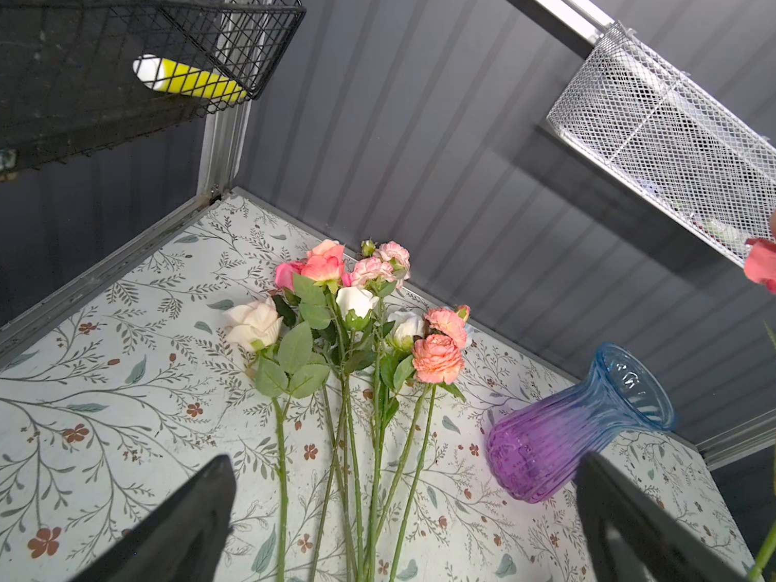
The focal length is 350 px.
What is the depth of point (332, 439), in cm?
40.2
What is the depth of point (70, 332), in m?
0.352
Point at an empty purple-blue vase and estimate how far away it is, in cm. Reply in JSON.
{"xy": [552, 435], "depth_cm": 41.9}
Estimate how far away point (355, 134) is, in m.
0.568
